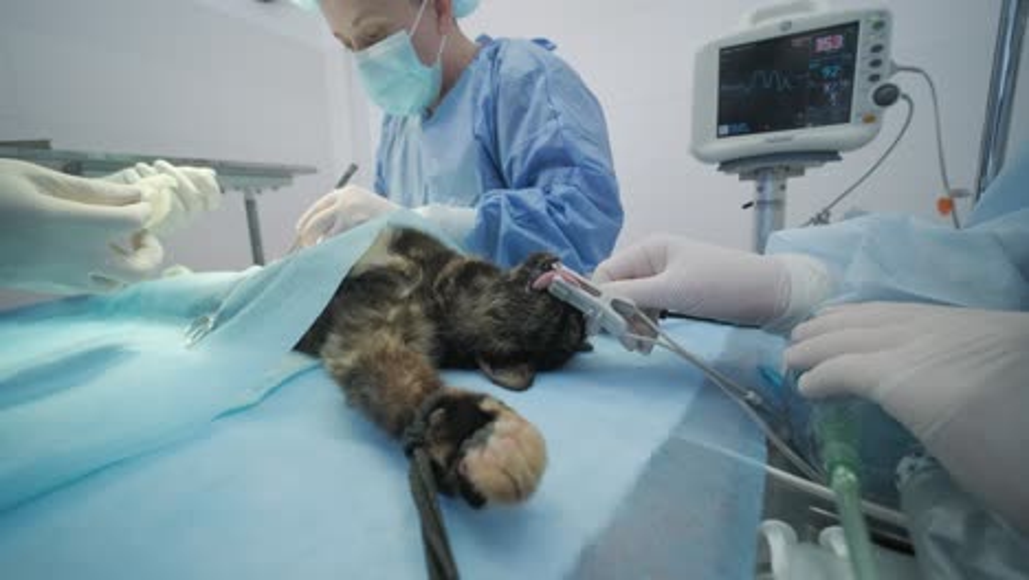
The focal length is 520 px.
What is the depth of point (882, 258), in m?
0.385
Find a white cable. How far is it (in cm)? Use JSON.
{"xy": [939, 135], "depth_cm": 81.5}
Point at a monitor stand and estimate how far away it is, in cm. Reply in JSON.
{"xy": [772, 185], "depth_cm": 78.7}
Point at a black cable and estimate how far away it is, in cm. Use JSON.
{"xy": [867, 174], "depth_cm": 85.9}
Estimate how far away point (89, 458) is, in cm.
29.4
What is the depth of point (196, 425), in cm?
32.8
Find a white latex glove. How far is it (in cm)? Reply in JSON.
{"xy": [715, 282], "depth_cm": 41.8}
